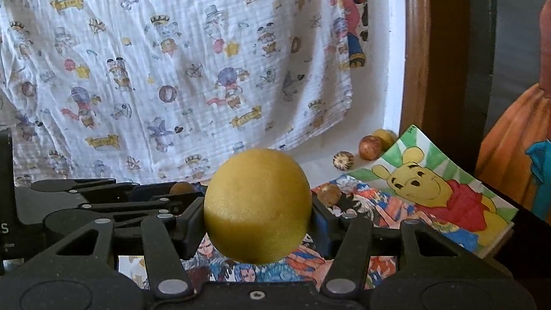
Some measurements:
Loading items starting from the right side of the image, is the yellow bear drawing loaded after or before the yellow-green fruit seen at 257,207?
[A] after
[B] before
B
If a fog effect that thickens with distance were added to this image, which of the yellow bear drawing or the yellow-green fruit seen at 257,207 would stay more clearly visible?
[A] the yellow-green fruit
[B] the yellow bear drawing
A
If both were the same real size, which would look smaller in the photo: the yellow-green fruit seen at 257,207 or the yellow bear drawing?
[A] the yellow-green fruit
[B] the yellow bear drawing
B
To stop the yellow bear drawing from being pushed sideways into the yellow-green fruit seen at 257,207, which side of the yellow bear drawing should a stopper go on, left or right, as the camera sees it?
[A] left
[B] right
A
